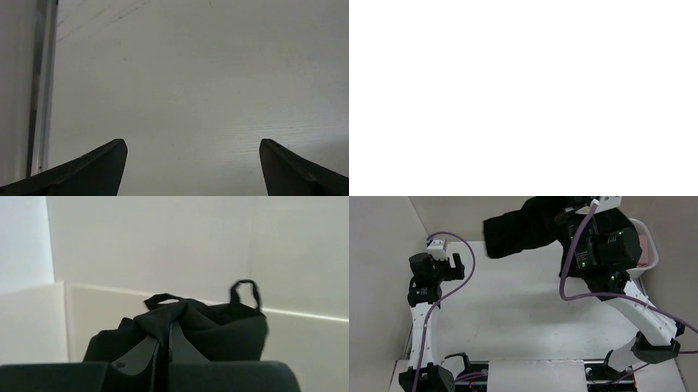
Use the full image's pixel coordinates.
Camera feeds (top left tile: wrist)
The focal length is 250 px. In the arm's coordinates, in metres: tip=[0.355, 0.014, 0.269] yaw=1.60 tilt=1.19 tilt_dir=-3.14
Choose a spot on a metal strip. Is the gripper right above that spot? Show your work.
Metal strip: pixel (40, 87)
Spot straight below the gripper: (187, 175)
Offset right in the image: about -0.266 m
Offset up in the image: about 0.155 m
Image right, in the arm's axes = (cos(yaw), sin(yaw)) = (cos(1.60), sin(1.60)) = (-0.029, 1.000)
Image up, in the arm's axes = (-sin(yaw), cos(yaw)) = (-1.000, -0.029)
Move = offset right * image right + offset up * image up = -0.266 * (-0.029, 1.000) + 0.155 * (-1.000, -0.029) = (-0.147, -0.270) m
New position = tip + move = (0.355, 0.014) + (-0.147, -0.270) = (0.208, -0.256) m
Distance to move = sqrt((-0.147)^2 + (-0.270)^2) = 0.307 m
Lined up (within 0.02 m)? 0.307 >= 0.02, so no
